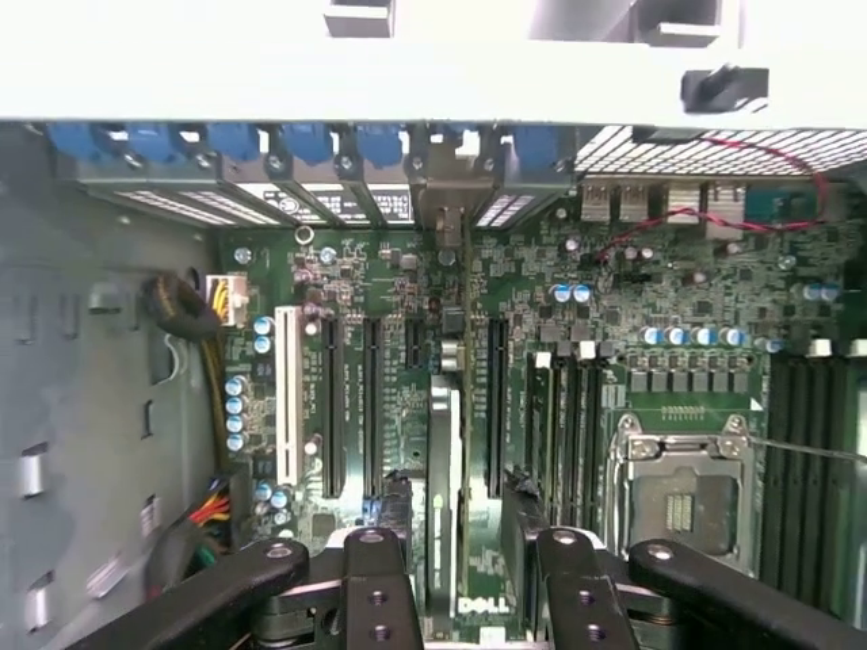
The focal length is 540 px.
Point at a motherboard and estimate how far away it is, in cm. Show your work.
Location: (539, 355)
Endpoints: (229, 446), (769, 397)
Span in pixels = √((769 - 229)² + (446 - 397)²) = 542 px
Actual span ≈ 27.2 cm
Depth = focal length · actual span / span in pixels = 540 · 27.2 / 542 = 27.1 cm
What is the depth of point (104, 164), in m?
0.151
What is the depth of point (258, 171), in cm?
15.5
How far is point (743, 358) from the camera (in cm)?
26.8
